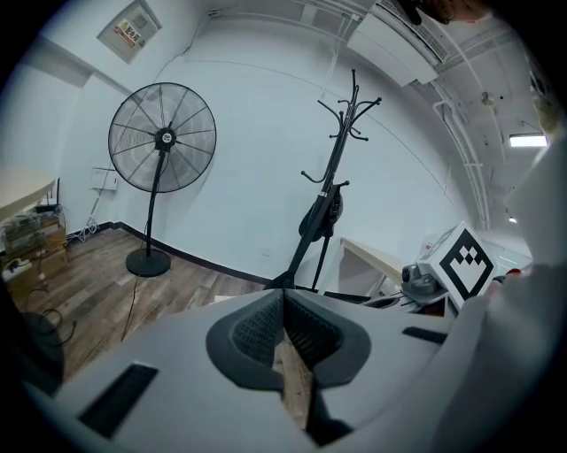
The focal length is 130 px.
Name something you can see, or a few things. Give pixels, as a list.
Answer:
- fan (161, 137)

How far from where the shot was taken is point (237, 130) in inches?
41.33

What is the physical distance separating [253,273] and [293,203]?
83.1 cm

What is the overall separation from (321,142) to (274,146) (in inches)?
18.14

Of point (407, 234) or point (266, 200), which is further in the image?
point (407, 234)

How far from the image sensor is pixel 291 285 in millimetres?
596

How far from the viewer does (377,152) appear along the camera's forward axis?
1247 millimetres

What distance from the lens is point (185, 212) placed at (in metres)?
1.13

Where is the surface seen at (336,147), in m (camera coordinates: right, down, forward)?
(0.284, -0.412, 0.638)

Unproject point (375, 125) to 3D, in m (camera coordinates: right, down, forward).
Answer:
(1.074, -1.156, 1.177)

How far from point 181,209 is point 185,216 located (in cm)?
8.3

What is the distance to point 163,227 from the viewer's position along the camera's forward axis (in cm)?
112.3

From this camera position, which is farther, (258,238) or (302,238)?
(258,238)

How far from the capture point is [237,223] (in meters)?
1.22

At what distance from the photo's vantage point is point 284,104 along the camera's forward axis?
1.04m

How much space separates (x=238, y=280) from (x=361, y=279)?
4.938 feet

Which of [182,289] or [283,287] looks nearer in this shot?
[283,287]

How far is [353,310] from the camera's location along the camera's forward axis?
2.44 inches
